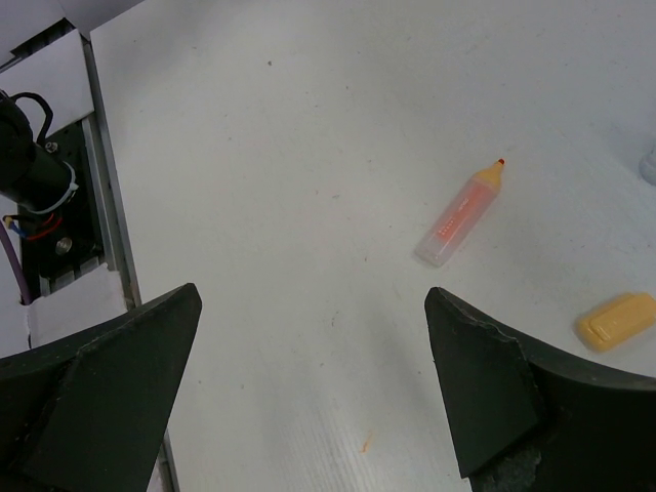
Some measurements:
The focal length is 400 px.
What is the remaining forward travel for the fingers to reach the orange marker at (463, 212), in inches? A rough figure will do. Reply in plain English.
Approximately 5in.
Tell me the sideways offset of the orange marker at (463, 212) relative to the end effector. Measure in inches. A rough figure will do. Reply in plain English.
It's 4in to the right.
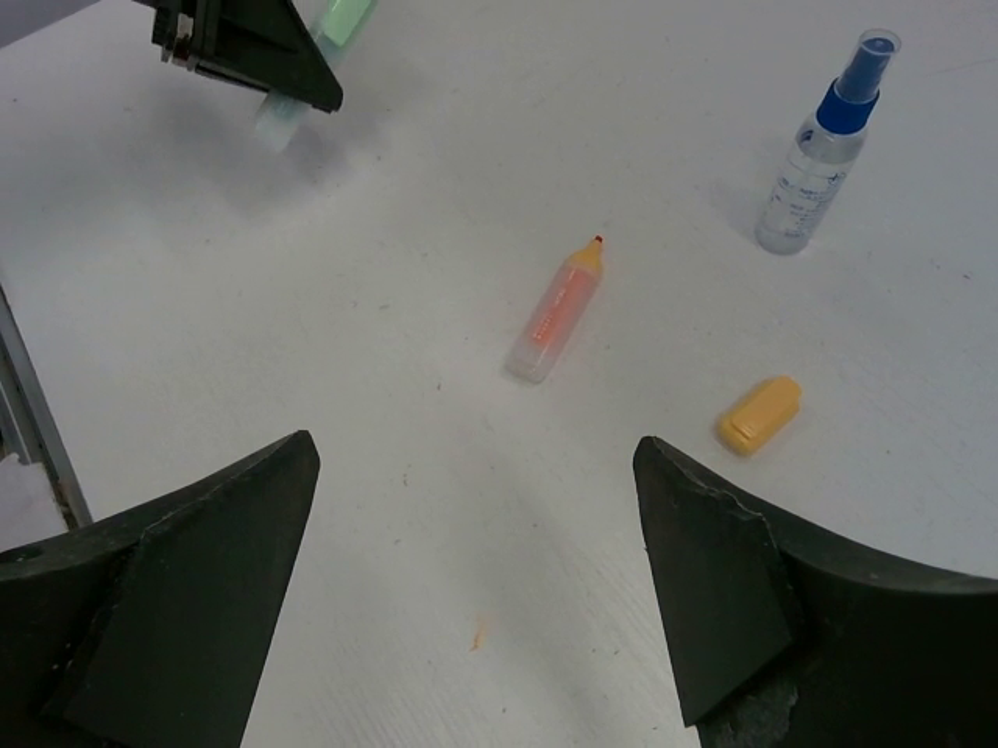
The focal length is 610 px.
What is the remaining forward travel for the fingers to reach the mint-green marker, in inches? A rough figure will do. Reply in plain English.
Approximately 12in.
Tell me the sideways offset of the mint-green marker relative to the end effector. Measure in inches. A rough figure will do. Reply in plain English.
It's 4in to the left.
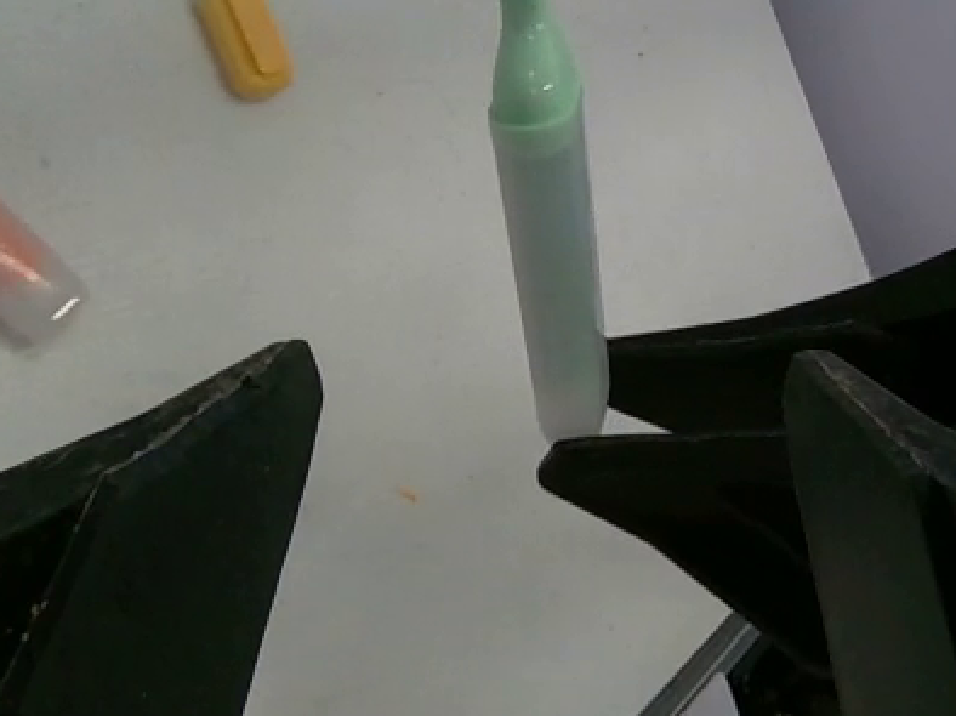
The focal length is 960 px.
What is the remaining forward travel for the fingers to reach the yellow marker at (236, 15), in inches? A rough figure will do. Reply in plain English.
Approximately 8in.
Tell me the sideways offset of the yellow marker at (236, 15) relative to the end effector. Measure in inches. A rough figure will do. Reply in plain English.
It's 5in to the left.
